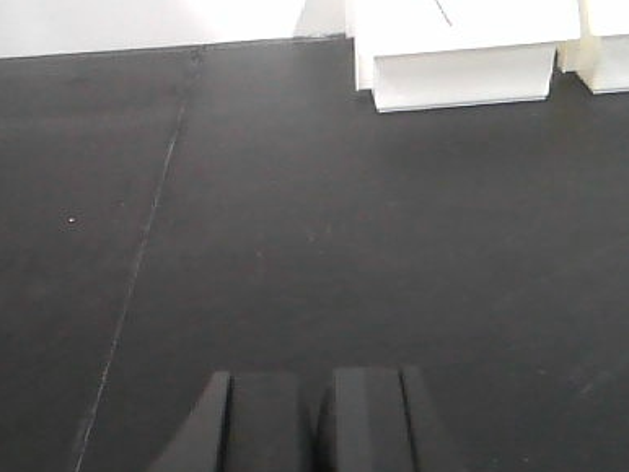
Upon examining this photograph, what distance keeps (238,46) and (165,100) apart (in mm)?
137

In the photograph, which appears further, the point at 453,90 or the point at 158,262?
the point at 453,90

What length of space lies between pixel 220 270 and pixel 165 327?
0.175ft

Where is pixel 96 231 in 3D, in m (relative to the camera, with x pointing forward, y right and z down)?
(0.483, -0.131, -0.003)

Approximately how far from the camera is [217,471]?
91 millimetres

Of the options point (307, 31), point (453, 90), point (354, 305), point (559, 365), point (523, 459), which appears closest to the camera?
point (523, 459)

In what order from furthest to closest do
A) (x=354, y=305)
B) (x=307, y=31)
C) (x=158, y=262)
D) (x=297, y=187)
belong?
(x=307, y=31) → (x=297, y=187) → (x=158, y=262) → (x=354, y=305)

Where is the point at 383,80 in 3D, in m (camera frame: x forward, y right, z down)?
(0.587, 0.051, -0.114)

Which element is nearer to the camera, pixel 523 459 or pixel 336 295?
pixel 523 459

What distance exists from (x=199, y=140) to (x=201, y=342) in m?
0.239

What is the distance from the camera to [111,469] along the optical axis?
32.1cm

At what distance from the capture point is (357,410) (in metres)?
0.101

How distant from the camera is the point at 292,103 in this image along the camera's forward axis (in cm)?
63.8

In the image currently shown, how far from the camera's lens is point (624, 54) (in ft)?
1.905

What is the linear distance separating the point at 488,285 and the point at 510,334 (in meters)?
0.040

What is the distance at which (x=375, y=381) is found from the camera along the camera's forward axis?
10.7 cm

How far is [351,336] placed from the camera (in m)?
0.381

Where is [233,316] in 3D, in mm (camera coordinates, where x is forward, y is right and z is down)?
(402, -40, 40)

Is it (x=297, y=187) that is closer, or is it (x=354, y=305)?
(x=354, y=305)

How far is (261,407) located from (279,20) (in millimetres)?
713

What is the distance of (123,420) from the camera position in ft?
1.126

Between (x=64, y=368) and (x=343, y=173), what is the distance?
0.227m

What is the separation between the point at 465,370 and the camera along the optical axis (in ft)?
1.164
